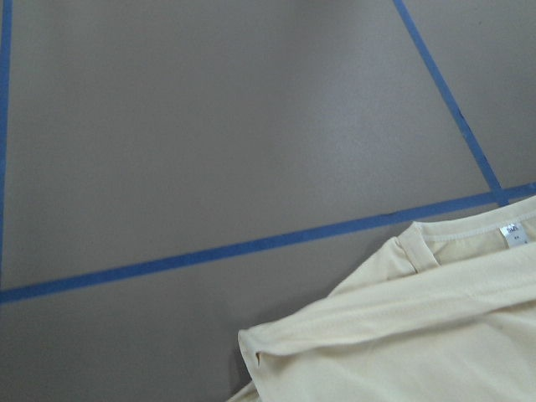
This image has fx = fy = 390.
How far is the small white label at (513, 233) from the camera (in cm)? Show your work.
Real size ≈ 1.7 cm
Edges: (510, 225), (518, 245)
Size in the image = √((518 - 510)² + (245 - 225)²) = 22 px
Depth = focal length · real size / size in the image = 390 · 1.7 / 22 = 30.1 cm
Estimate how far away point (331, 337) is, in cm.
26.3
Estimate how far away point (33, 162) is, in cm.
32.5
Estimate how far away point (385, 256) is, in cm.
28.8
